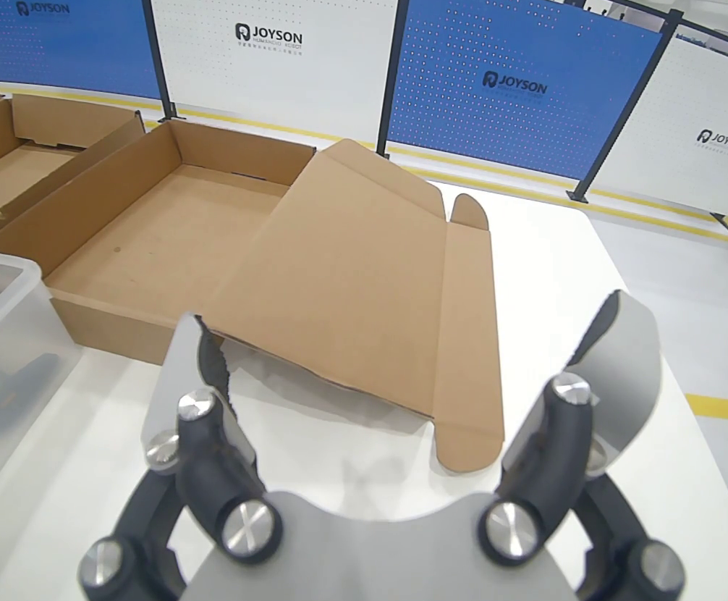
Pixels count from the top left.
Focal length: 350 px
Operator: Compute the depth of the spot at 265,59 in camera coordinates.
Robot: 2.09 m
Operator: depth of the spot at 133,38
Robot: 2.09 m
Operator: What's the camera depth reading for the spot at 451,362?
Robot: 0.33 m
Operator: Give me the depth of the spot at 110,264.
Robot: 0.37 m
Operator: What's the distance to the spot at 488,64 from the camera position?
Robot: 1.91 m
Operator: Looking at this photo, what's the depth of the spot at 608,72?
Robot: 1.80 m
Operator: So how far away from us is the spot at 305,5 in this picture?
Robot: 1.86 m
